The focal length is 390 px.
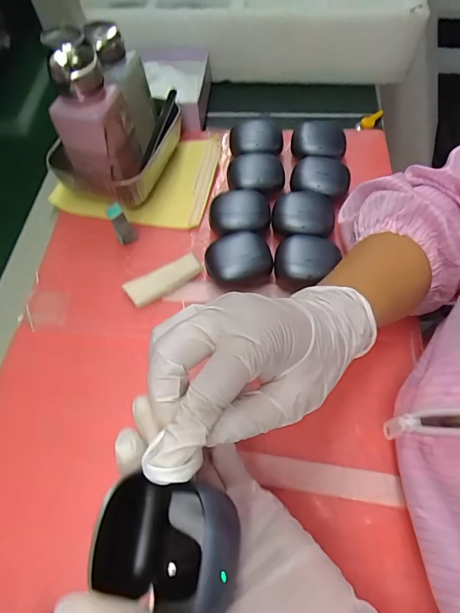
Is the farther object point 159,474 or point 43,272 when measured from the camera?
point 43,272

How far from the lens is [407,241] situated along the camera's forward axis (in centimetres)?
28.4

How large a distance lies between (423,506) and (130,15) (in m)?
0.555

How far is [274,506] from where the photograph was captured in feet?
0.696

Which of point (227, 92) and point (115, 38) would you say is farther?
point (227, 92)

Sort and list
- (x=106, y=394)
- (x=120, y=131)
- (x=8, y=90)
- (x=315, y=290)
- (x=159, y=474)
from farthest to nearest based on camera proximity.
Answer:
(x=8, y=90) > (x=120, y=131) > (x=106, y=394) > (x=315, y=290) > (x=159, y=474)

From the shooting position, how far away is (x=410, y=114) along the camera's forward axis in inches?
49.18

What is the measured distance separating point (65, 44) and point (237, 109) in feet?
0.755

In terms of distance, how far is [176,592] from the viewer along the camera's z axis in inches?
6.16

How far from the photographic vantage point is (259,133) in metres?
0.413

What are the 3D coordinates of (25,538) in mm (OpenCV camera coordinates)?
(-138, 157, 262)

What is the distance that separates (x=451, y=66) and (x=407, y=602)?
4.686 ft

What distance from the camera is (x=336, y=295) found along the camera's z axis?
0.244m

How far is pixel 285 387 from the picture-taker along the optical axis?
191 mm

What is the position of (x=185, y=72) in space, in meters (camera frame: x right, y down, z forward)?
(-0.057, -0.303, 0.503)

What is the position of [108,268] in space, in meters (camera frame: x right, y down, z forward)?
(-0.114, -0.035, 0.362)

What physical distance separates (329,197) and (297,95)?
0.193 meters

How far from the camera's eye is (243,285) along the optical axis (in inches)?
13.29

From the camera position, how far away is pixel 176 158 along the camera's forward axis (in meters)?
0.425

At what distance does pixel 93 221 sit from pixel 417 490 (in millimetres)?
356

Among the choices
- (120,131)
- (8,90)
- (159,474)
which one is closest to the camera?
(159,474)

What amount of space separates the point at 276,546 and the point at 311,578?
0.073ft

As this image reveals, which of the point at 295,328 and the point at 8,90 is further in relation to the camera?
the point at 8,90
